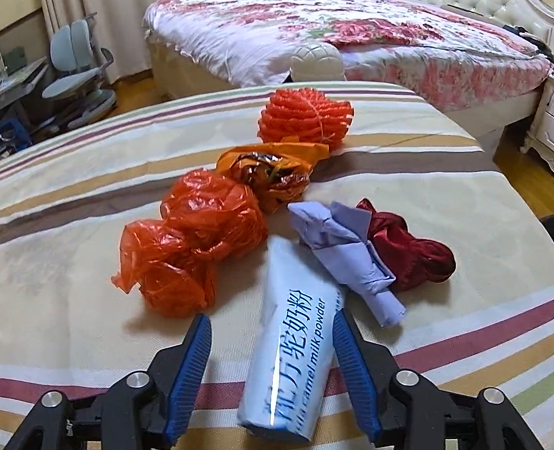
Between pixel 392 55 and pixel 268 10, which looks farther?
pixel 268 10

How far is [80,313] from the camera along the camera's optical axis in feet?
0.460

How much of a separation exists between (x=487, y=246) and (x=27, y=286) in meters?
0.305

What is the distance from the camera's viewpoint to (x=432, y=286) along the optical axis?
14.3 centimetres

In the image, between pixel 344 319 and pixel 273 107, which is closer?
pixel 344 319

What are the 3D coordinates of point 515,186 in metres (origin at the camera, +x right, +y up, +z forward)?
(1.165, 0.209, 1.152)

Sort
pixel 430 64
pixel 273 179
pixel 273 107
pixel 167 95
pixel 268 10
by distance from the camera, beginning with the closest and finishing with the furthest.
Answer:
1. pixel 273 179
2. pixel 273 107
3. pixel 430 64
4. pixel 268 10
5. pixel 167 95

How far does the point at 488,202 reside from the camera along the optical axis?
18.8cm

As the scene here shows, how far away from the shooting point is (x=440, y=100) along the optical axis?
0.716 metres

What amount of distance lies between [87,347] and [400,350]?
15.5 centimetres

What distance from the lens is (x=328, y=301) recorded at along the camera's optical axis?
12.8 centimetres

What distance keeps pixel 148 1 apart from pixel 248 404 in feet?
9.222

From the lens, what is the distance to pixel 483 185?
20.1 centimetres

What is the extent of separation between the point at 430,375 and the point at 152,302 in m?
0.131

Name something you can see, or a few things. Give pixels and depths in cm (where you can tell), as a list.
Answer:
- striped cover [19, 259]: 17.1 cm
- dark red wad [407, 254]: 13.2 cm
- orange wrapper [268, 172]: 16.2 cm
- orange foam net [305, 120]
- pale blue milk powder packet [292, 349]: 10.3 cm
- desk chair [78, 60]: 165.4 cm

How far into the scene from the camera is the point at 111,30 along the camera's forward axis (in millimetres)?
1872

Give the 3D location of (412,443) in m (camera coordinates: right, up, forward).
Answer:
(0.030, -0.047, 0.049)

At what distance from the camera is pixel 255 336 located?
131mm
